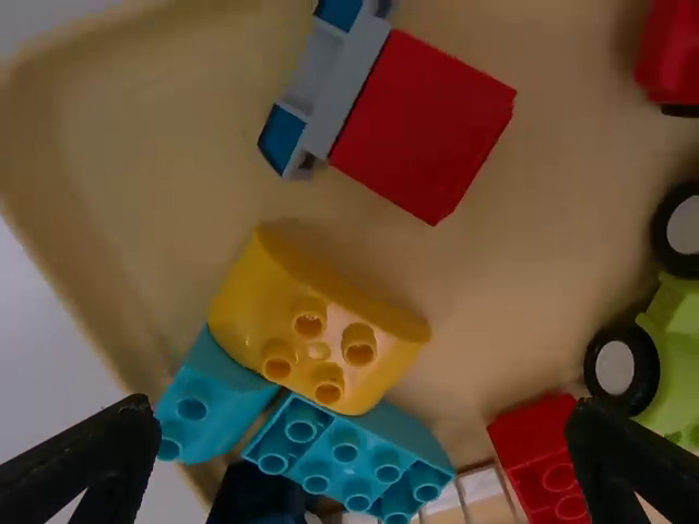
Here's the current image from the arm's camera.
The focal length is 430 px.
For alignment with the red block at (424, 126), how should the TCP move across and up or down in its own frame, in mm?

right 14 and up 59

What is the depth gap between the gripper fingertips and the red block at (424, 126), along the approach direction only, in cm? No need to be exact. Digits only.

3

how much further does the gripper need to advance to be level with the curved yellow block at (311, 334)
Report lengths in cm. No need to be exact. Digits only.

3

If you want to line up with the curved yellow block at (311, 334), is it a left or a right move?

left

